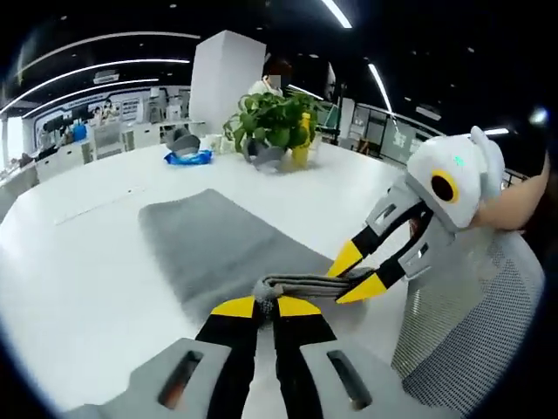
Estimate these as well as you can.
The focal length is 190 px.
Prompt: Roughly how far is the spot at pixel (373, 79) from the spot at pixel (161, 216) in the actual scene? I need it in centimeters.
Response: 525.8 cm

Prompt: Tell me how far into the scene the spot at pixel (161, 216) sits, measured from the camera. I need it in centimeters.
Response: 30.2 cm

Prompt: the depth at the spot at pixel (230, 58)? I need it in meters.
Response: 2.406 m

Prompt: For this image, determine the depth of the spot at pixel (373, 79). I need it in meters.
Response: 3.235 m

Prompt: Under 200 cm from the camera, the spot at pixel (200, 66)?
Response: no

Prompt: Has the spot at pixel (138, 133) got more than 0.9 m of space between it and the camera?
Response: yes

